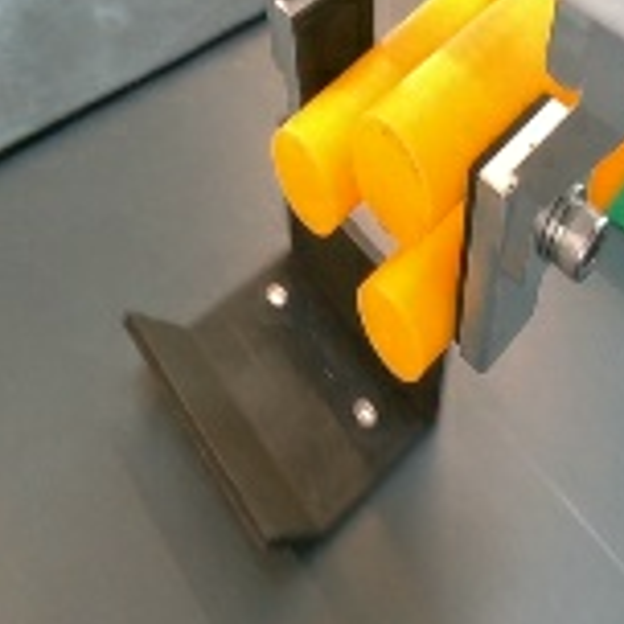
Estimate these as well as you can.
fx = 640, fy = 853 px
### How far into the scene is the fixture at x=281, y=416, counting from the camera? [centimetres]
approximately 32.3 cm

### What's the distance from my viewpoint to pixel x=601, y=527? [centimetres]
approximately 28.9 cm

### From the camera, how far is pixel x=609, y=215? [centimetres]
approximately 38.5 cm

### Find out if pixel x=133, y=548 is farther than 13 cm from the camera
yes

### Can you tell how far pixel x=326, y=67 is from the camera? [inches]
approximately 6.1 in

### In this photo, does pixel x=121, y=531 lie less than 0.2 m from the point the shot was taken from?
no

